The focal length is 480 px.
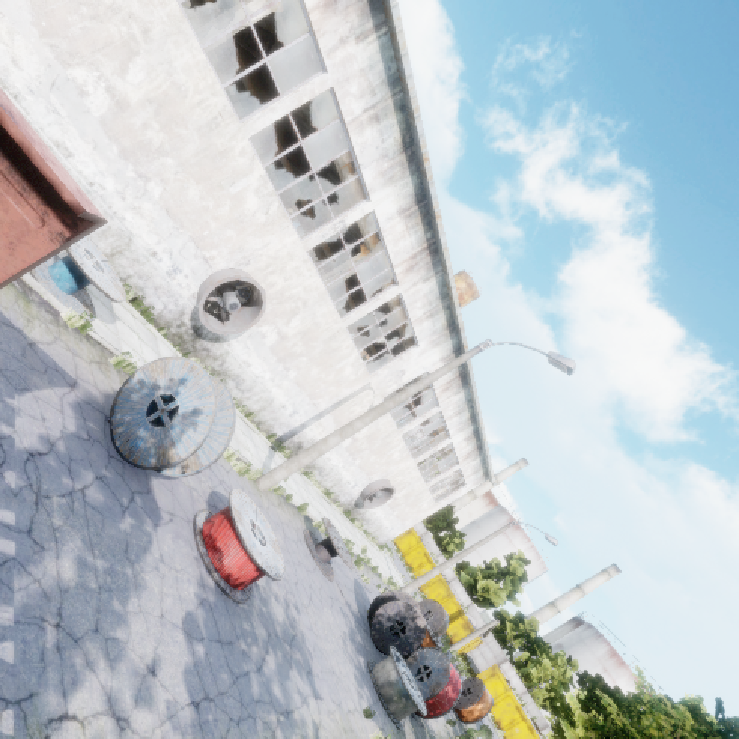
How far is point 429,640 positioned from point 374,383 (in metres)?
16.2

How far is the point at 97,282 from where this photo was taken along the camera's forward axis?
31.0ft

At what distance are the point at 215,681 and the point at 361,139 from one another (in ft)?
44.4

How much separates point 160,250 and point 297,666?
1114cm

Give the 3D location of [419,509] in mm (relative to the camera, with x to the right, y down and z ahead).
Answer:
(3451, 10119, 35182)

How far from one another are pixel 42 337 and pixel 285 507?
11.0m

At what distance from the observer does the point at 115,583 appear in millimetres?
6245

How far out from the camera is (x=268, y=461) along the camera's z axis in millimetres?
18881

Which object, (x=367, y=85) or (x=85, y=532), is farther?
(x=367, y=85)

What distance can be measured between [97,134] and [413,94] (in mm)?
8291

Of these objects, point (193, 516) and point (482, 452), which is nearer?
point (193, 516)

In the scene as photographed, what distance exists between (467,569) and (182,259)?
52.7 meters

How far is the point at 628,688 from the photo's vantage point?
226 feet

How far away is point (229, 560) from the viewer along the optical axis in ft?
30.0

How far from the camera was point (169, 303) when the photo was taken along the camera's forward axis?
14.5 meters

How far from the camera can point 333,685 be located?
1165cm

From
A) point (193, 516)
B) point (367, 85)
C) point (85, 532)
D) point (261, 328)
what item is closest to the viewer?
point (85, 532)

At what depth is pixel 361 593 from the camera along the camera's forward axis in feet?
69.1

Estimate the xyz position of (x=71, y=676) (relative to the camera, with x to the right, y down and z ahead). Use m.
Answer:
(-3.12, 3.20, 4.79)

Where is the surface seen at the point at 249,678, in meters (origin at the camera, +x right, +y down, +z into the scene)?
(-2.09, 5.30, 8.14)

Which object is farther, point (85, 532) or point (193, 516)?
point (193, 516)

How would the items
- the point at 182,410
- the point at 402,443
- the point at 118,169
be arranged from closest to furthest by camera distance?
the point at 182,410
the point at 118,169
the point at 402,443

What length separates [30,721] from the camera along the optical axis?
4.13 m
